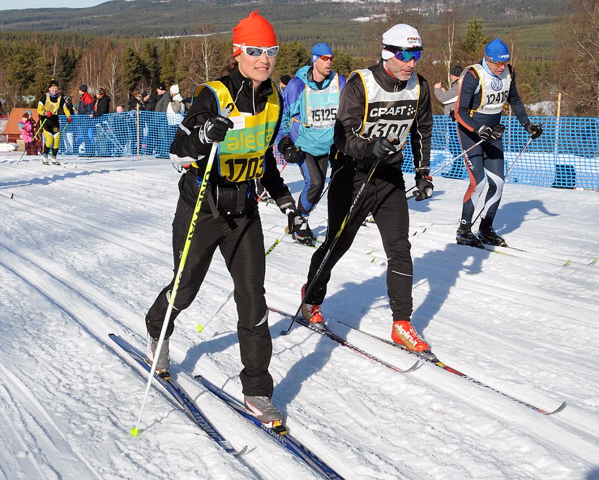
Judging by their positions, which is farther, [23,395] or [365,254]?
[365,254]

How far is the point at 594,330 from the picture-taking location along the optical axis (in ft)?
16.0

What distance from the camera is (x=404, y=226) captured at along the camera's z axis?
442cm

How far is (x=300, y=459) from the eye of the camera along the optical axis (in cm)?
304

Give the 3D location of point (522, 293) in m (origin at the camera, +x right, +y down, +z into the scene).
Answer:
(1.98, 0.47, 5.81)

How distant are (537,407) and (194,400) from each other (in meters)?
1.91

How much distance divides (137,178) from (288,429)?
407 inches

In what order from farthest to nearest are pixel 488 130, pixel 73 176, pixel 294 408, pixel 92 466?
1. pixel 73 176
2. pixel 488 130
3. pixel 294 408
4. pixel 92 466

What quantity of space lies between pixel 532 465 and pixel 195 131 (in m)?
2.24

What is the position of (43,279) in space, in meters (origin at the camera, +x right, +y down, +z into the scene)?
(-2.36, 0.36, 6.03)

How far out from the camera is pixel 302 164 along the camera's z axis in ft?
24.3

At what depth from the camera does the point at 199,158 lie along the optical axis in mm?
3242

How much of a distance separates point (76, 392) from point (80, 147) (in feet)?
57.2

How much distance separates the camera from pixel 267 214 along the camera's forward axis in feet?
31.1

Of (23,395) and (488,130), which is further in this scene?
(488,130)

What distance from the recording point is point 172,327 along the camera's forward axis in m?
3.81

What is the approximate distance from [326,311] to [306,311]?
0.45 metres

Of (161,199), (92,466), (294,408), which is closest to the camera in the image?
(92,466)

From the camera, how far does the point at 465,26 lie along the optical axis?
59062 millimetres

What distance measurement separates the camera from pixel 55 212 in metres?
9.48

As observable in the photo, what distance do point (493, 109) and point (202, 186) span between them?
473cm

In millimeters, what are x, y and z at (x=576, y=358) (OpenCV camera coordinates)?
(1857, 792, 4367)
